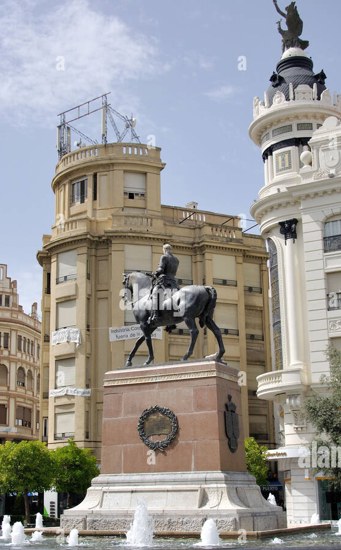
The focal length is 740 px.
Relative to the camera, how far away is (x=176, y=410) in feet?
58.2

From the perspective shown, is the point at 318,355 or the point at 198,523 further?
the point at 318,355

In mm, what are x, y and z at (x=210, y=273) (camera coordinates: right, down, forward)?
(3125, -81, 58190)

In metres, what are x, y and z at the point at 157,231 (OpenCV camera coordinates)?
(-1.00, -3.25, 55.78)

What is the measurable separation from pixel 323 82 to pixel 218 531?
38.3m

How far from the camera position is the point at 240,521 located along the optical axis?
1523cm

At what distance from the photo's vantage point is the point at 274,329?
4380cm

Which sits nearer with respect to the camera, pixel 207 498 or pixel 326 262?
pixel 207 498

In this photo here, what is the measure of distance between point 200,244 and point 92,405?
15.5 metres

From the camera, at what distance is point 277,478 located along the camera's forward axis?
56483 millimetres

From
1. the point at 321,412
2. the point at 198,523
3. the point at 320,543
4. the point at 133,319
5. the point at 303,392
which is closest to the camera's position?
the point at 320,543

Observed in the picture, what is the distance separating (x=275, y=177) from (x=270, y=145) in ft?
8.09

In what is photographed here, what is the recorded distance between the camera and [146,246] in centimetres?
5505

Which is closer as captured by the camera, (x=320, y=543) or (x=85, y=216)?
(x=320, y=543)

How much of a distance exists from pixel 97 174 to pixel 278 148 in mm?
16995

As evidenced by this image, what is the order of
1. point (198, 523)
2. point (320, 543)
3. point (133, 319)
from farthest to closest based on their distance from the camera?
point (133, 319) → point (198, 523) → point (320, 543)

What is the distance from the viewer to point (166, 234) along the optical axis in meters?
55.9

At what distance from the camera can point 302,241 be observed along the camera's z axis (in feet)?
138

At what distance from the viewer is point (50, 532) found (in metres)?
17.5

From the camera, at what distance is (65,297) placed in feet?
179

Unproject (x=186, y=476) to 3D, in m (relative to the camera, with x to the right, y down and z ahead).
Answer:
(0.37, 4.65, 16.86)

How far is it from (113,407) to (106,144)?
4184cm

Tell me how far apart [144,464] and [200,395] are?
2186mm
